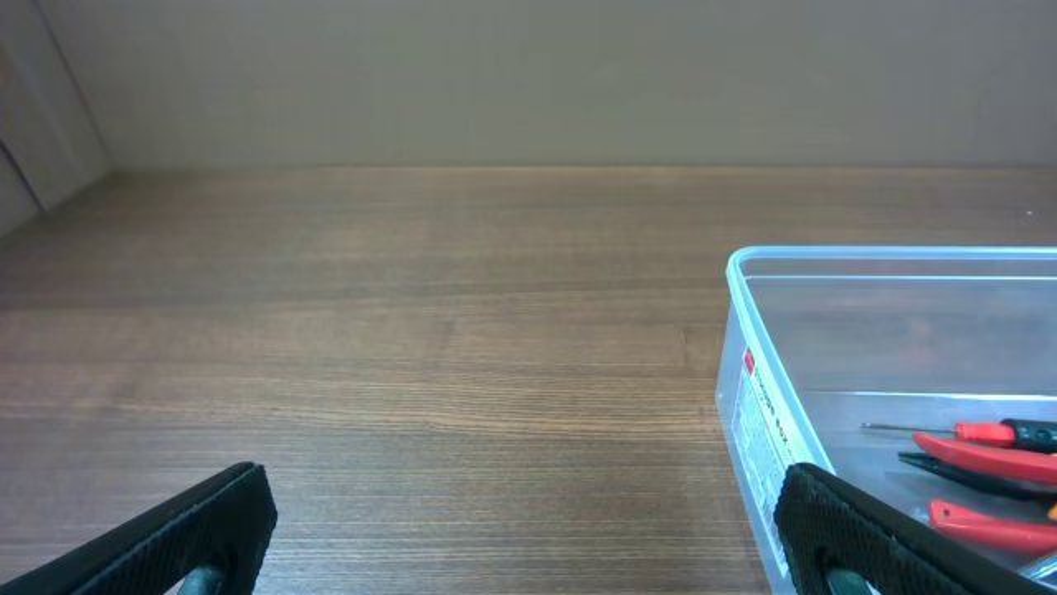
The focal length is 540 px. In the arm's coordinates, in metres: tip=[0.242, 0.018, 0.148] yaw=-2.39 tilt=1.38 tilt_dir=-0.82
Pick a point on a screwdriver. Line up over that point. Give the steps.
Screwdriver: pixel (1026, 435)
Spot straight below the gripper: below the image
Error right in the image ~ 0.258 m
Error up in the image ~ 0.124 m
Image right, in the arm's axes = (cos(yaw), sin(yaw)) = (cos(-2.39), sin(-2.39)) = (-0.731, -0.683)
Image up, in the arm's axes = (-sin(yaw), cos(yaw)) = (0.683, -0.731)
Move = error right * image right + error up * image up = 0.258 * (-0.731, -0.683) + 0.124 * (0.683, -0.731) = (-0.104, -0.267) m
Goal = tip + move = (0.242, 0.018) + (-0.104, -0.267) = (0.138, -0.249) m
Distance to move = sqrt((-0.104)**2 + (-0.267)**2) = 0.287 m
Lined up before the move (within 0.02 m)? 0.287 >= 0.02, so no
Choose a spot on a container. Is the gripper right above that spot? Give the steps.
Container: pixel (886, 336)
Spot straight below the gripper: below the image
Error right in the image ~ 0.198 m
Error up in the image ~ 0.171 m
Image right, in the arm's axes = (cos(yaw), sin(yaw)) = (cos(-2.39), sin(-2.39)) = (-0.731, -0.683)
Image up, in the arm's axes = (-sin(yaw), cos(yaw)) = (0.683, -0.731)
Move = error right * image right + error up * image up = 0.198 * (-0.731, -0.683) + 0.171 * (0.683, -0.731) = (-0.028, -0.260) m
Goal = tip + move = (0.242, 0.018) + (-0.028, -0.260) = (0.214, -0.242) m
Distance to move = sqrt((-0.028)**2 + (-0.260)**2) = 0.262 m
Lined up (within 0.02 m)? 0.262 >= 0.02, so no
